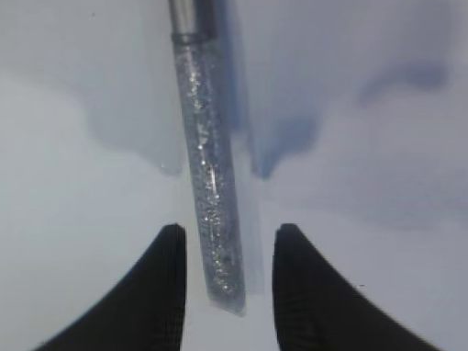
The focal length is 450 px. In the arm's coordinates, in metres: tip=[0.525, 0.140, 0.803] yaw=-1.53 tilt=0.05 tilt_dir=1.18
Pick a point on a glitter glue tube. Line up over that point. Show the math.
Glitter glue tube: at (206, 170)
Where the gripper would land: (232, 205)
Gap right in the picture ≈ -0.007 m
Gap up in the picture ≈ 0.013 m
Picture right, in the arm's axes = (cos(yaw), sin(yaw)) = (cos(-1.53), sin(-1.53)) = (0.041, -0.999)
Picture up, in the arm's axes = (-sin(yaw), cos(yaw)) = (0.999, 0.041)
Move = gap right * picture right + gap up * picture up = -0.007 * (0.041, -0.999) + 0.013 * (0.999, 0.041) = (0.013, 0.008) m
Goal = tip + move = (0.525, 0.140) + (0.013, 0.008) = (0.538, 0.148) m
Distance to move = sqrt(0.013^2 + 0.008^2) = 0.015 m
Lined up before moving (within 0.02 m)? 0.015 < 0.02, so yes
